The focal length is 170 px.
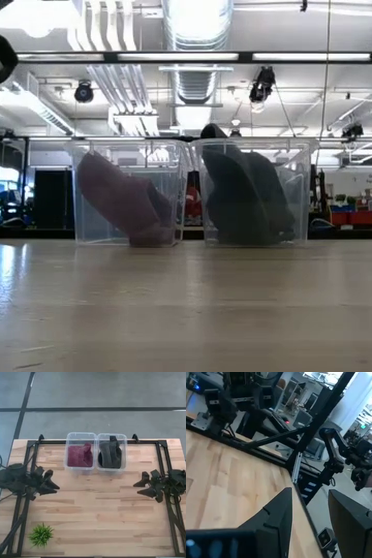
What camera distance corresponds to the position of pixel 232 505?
46.4cm

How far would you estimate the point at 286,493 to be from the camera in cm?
9.8

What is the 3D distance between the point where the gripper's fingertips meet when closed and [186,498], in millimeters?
390

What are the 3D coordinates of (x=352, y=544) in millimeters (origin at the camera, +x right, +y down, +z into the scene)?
(32, 35, 69)

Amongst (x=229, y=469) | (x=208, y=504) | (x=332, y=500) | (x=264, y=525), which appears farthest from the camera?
(x=229, y=469)

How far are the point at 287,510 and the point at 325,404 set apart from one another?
0.679 meters

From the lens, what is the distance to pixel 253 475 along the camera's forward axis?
65.4cm

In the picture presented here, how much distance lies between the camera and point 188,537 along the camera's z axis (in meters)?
0.038

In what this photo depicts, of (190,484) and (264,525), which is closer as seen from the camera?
(264,525)

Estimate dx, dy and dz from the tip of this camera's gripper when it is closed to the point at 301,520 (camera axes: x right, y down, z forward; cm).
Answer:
(5.5, 17.0, 45.3)

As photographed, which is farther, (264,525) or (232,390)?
(232,390)

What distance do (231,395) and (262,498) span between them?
32.7 cm

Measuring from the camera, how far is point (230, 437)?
0.765 m

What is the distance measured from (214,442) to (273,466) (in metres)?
0.271

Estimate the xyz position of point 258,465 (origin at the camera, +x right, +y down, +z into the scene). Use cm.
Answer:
(-8.6, 0.3, 73.9)

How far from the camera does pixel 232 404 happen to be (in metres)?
0.514

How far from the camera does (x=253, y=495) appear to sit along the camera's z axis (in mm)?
549

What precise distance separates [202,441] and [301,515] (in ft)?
1.514

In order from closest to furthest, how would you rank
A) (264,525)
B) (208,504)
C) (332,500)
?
(264,525), (332,500), (208,504)

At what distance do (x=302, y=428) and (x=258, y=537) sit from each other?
73.7 centimetres

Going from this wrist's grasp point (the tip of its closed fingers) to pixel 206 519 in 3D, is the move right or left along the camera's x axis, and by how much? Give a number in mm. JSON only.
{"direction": "left", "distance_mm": 183}

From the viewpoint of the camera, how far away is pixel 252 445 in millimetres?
779

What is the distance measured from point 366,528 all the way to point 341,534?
0.026m

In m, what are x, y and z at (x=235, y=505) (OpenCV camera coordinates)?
(-0.118, 0.112, 0.471)

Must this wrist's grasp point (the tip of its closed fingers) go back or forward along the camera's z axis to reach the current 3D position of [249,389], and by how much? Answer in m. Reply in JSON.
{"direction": "forward", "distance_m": 0.388}

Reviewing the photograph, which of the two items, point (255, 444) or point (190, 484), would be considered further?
point (255, 444)

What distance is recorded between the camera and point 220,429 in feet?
2.292
